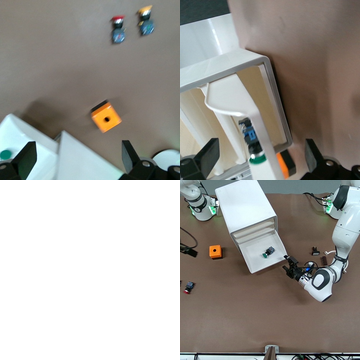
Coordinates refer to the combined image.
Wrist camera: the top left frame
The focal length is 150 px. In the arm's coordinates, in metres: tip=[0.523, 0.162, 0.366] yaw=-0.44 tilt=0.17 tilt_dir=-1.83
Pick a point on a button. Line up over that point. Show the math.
Button: at (5, 154)
Where the gripper would land: (81, 78)
Error right in the image ≈ -0.255 m
Error up in the image ≈ -0.229 m
Image right, in the arm's axes = (cos(yaw), sin(yaw)) = (cos(-0.44), sin(-0.44)) = (0.905, -0.426)
Image up, in the arm's axes = (-sin(yaw), cos(yaw)) = (0.426, 0.905)
Move = error right · image right + error up · image up = -0.255 · (0.905, -0.426) + (-0.229) · (0.426, 0.905) = (-0.328, -0.099) m
Goal = tip + move = (0.523, 0.162) + (-0.328, -0.099) = (0.195, 0.063) m
Distance to move = √((-0.328)² + (-0.099)²) = 0.343 m
Already lined up (within 0.02 m)? 0.343 ≥ 0.02, so no
